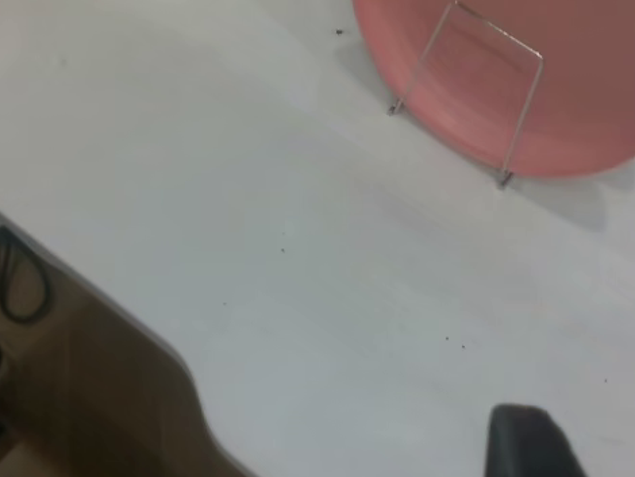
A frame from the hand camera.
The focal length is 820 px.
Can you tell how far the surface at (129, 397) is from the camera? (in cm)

123.9

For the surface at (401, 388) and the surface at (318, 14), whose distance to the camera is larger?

surface at (318, 14)

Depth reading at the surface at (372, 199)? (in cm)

49.2

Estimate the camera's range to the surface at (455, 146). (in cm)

51.5

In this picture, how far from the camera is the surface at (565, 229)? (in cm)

49.5

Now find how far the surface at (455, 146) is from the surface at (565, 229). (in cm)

8.2

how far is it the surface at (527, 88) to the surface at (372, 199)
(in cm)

11.0

